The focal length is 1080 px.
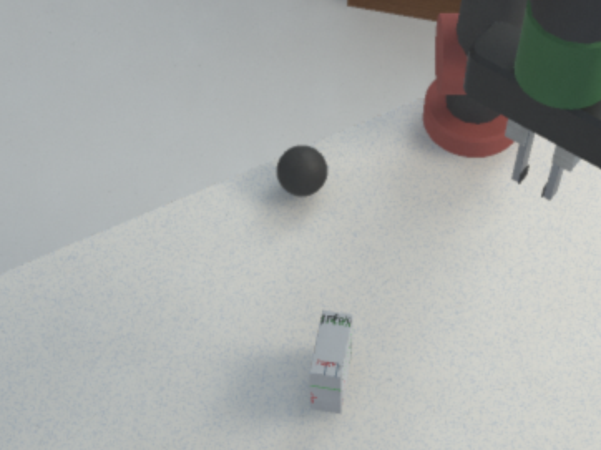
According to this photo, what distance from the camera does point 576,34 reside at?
0.693 metres

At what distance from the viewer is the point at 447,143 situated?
1212 millimetres

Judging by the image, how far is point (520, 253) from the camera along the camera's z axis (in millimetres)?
1147

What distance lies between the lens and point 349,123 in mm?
2262

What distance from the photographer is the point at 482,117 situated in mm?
1194

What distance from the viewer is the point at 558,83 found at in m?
0.731

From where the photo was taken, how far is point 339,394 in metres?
1.011

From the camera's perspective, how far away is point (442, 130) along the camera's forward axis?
1.203 metres
